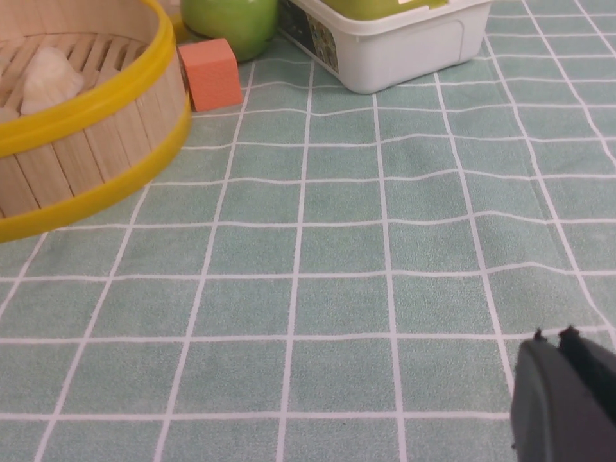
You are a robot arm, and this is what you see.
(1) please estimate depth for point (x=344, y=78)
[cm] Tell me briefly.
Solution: The distance between the lens and point (x=344, y=78) is 43.2cm.
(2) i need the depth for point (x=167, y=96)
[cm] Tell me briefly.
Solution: Point (x=167, y=96) appears at a camera distance of 36.9cm.
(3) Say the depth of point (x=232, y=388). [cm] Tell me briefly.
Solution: The estimated depth of point (x=232, y=388) from the camera is 25.3cm.
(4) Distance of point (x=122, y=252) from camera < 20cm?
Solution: no
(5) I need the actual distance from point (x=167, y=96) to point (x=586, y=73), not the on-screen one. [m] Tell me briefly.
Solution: The 3D distance between point (x=167, y=96) and point (x=586, y=73) comes to 0.307m.
